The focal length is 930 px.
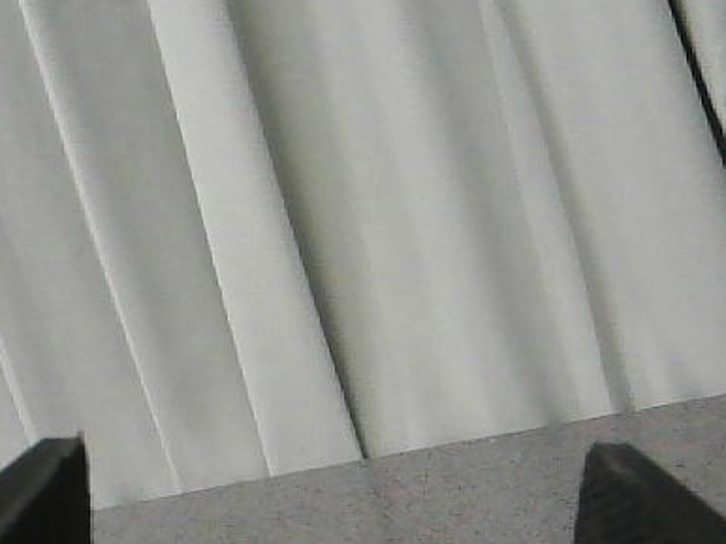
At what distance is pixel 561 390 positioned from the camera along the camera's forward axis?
83.8 centimetres

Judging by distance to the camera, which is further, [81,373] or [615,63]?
[81,373]

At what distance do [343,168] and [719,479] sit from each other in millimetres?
391

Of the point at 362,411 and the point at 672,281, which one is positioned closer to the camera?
the point at 672,281

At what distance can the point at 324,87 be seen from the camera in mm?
801

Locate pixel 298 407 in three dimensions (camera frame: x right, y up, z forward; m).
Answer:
(-0.060, -0.126, 0.864)

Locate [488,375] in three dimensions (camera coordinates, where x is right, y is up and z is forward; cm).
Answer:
(11.3, -9.4, 84.3)

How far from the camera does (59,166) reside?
84.2cm

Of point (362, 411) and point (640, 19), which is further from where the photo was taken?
point (362, 411)

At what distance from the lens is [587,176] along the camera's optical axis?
79.6cm

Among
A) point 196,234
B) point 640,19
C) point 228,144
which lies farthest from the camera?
point 196,234

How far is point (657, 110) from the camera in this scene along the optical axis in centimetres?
75.7

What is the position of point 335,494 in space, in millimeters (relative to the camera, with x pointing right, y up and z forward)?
(-24, -196, 818)

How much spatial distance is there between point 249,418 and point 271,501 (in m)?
0.09

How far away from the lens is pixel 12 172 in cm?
84.2

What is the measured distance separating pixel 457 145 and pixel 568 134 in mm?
93

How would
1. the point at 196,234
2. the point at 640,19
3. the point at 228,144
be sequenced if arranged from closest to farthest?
the point at 640,19 < the point at 228,144 < the point at 196,234

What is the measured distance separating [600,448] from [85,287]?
814 millimetres

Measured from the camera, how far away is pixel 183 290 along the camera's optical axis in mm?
861

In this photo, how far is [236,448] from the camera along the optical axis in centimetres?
89.5

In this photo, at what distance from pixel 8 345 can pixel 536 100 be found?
537mm

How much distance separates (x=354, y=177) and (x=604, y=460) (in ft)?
2.35

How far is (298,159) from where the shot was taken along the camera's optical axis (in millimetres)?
819
